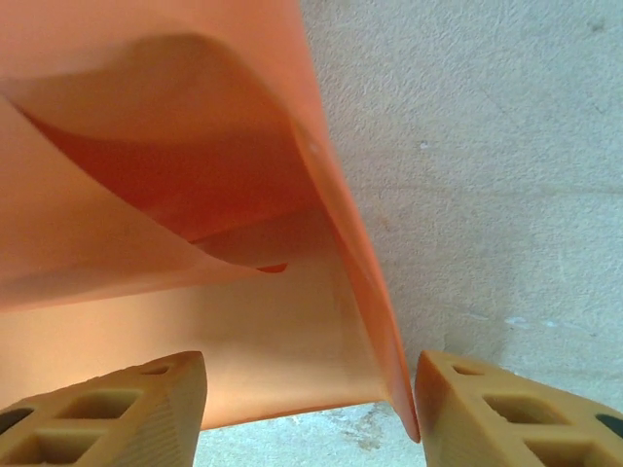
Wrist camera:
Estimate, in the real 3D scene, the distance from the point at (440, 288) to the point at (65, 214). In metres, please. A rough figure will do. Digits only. 0.10
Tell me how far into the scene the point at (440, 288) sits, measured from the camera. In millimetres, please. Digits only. 95
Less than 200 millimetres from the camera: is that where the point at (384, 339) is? yes
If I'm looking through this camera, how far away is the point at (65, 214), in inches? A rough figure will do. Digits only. 4
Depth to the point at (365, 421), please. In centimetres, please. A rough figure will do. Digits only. 10
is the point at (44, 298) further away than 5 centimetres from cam yes
